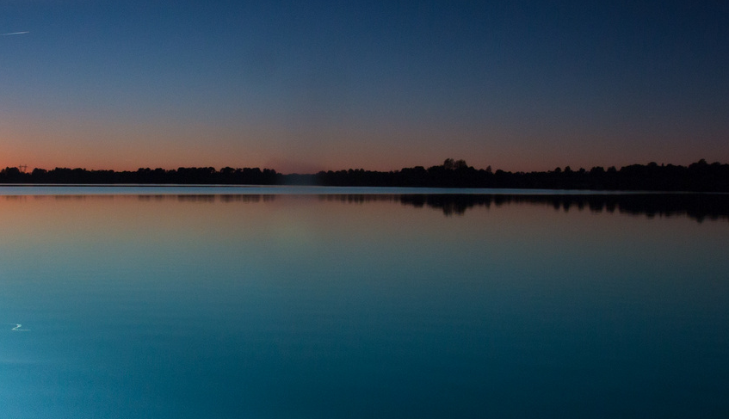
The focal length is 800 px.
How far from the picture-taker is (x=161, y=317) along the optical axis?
21.8 metres

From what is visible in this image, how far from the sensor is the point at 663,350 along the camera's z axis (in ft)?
63.0

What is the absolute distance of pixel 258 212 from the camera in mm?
79144

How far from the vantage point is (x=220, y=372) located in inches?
621

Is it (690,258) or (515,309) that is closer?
(515,309)

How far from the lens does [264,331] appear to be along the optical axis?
20196 millimetres

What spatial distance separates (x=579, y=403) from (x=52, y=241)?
3498 centimetres

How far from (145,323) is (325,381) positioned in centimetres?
734

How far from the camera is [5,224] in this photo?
176 ft

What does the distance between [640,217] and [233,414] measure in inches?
2434

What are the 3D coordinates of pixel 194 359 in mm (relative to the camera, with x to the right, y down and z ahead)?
(-3707, 3253, 16914)

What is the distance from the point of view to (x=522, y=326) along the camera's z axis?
21.7 m

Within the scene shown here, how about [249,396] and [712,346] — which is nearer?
[249,396]

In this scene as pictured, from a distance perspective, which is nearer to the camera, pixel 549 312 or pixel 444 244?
pixel 549 312

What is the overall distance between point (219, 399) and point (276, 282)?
601 inches

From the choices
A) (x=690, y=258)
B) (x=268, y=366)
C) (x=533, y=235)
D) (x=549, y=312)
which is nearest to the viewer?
(x=268, y=366)

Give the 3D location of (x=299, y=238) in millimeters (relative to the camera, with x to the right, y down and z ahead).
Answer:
(-3914, 1813, 47573)

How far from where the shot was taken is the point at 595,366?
17493 millimetres

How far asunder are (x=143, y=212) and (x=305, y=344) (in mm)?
56481

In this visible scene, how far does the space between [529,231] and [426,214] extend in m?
22.4

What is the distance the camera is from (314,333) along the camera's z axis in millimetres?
20157

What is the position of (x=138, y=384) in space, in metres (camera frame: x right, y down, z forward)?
(-4.28, 3.30, 14.58)

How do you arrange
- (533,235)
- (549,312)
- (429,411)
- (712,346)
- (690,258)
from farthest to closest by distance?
1. (533,235)
2. (690,258)
3. (549,312)
4. (712,346)
5. (429,411)
